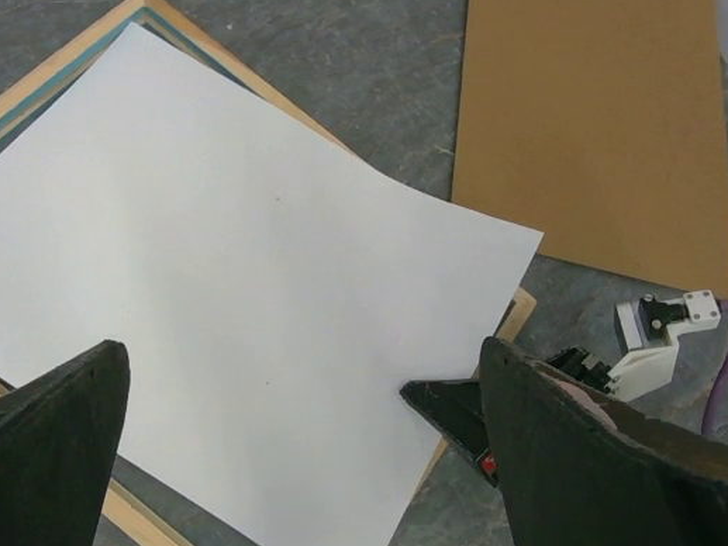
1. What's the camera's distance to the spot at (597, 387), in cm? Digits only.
37.3
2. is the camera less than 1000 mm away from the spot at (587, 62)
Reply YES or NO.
YES
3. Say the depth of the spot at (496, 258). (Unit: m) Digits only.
0.510
